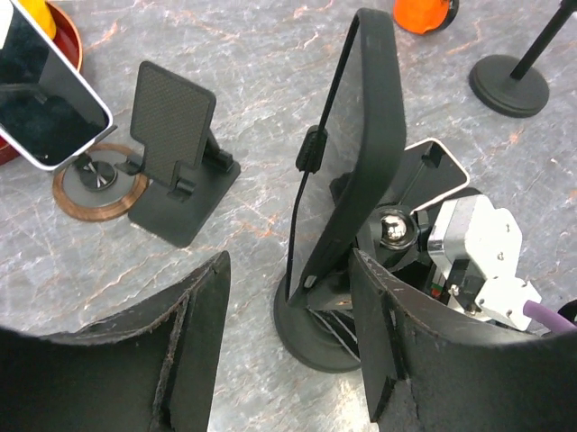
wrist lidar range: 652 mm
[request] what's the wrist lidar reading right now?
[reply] 652 mm
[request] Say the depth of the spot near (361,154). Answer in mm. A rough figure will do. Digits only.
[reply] 97
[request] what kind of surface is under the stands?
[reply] a speckled grey stone-look countertop
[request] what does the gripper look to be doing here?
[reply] handling a device on a stand
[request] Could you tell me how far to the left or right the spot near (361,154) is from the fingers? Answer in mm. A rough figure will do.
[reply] right: 20
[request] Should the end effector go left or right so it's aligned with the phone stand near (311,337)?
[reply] right
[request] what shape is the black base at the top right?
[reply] round, a flat disc
